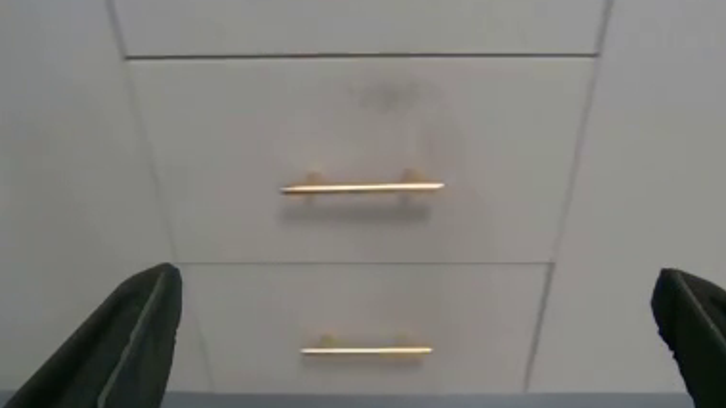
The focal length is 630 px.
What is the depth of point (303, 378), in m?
0.87
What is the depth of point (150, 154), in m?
0.62
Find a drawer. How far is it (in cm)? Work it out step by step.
Location: (202, 4)
Edge pixels: (115, 5), (604, 5)
Apparent size = 604 − 115 = 489 px
Real size ≈ 41.2 cm
Depth = focal length × real size / apparent size = 630 × 41.2 / 489 = 53.1 cm
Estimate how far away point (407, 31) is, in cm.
54.2
